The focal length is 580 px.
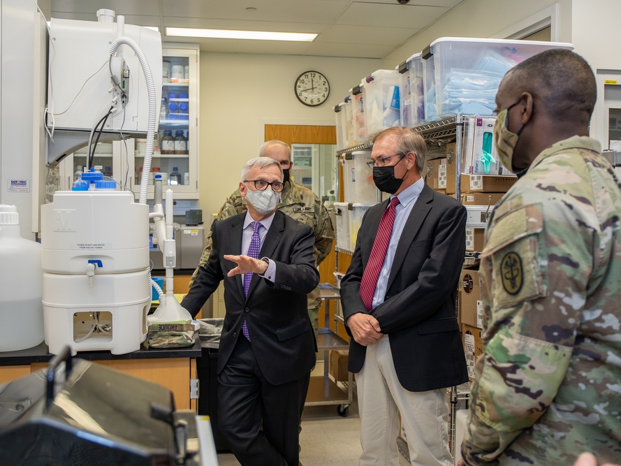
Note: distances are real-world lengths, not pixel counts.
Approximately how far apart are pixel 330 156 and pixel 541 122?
4.87 metres

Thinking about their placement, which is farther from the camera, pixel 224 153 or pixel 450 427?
pixel 224 153

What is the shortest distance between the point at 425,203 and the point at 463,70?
774 mm

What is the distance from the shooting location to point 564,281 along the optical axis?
3.49 ft

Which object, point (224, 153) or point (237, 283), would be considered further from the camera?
point (224, 153)

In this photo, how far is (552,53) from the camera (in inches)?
47.5

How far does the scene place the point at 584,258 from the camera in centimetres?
107

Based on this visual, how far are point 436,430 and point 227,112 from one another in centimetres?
433

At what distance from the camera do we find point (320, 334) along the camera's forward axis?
3914mm

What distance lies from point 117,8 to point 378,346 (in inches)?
145

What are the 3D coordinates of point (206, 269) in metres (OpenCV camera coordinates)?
(-0.43, 0.15, 2.41)

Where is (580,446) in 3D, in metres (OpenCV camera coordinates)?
(0.52, 0.41, 1.11)

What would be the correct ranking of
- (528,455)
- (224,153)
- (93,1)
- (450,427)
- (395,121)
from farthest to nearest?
(224,153) > (93,1) > (395,121) > (450,427) > (528,455)

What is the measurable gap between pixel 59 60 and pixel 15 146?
37cm

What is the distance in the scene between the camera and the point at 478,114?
8.34 ft

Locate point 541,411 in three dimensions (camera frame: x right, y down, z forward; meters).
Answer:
(0.45, 0.35, 1.12)

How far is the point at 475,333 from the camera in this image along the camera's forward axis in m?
2.65

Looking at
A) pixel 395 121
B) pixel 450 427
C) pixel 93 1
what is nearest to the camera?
pixel 450 427

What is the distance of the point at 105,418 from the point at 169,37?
496cm

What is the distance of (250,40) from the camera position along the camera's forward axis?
536 centimetres

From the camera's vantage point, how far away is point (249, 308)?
2176 mm

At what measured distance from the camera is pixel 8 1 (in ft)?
7.11
